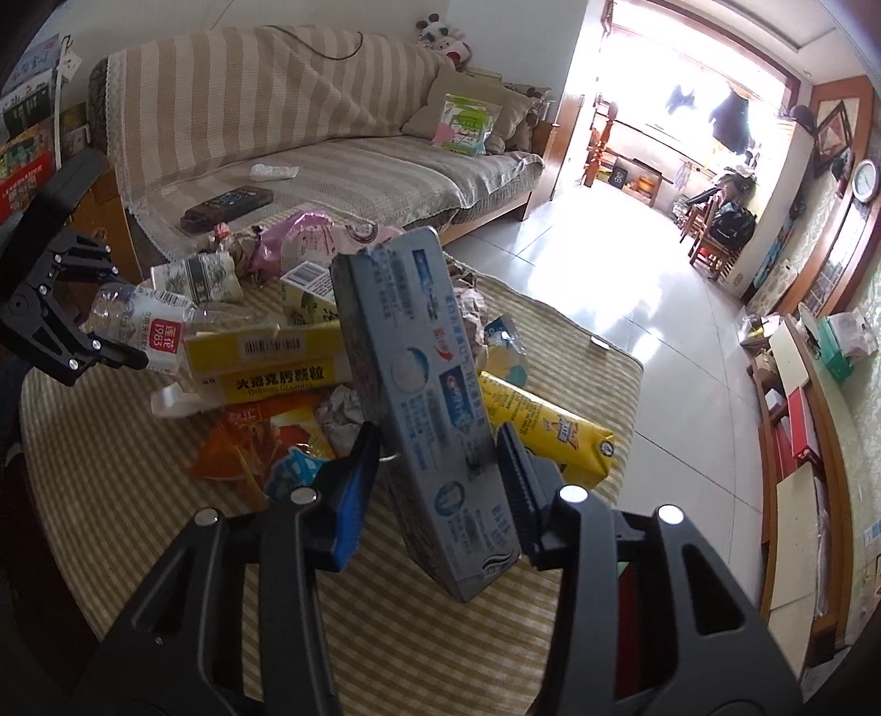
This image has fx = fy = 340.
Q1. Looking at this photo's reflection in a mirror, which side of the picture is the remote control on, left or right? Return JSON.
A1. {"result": "right"}

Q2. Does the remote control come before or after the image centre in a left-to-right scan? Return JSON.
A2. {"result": "before"}

